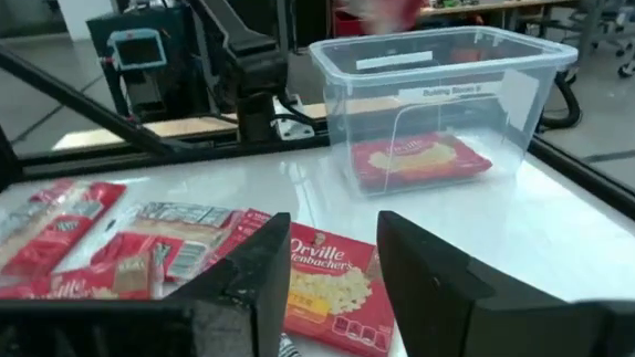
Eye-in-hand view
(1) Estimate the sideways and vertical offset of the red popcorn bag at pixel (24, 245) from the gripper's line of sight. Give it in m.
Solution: Left 0.281 m, down 0.143 m
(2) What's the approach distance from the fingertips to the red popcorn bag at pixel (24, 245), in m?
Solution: 0.201 m
